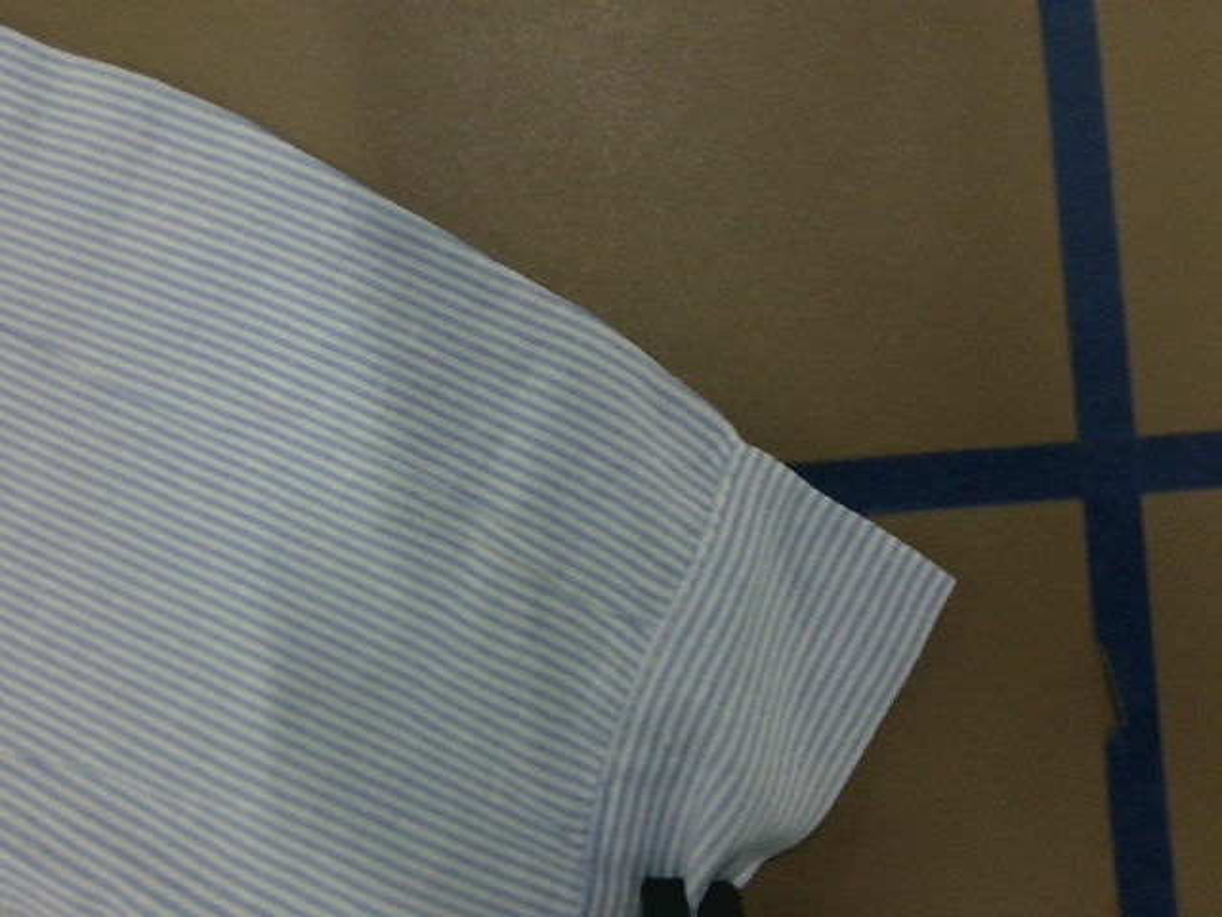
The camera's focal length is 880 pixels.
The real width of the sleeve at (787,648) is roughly 4 centimetres.
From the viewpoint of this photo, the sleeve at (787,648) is 15 centimetres away.
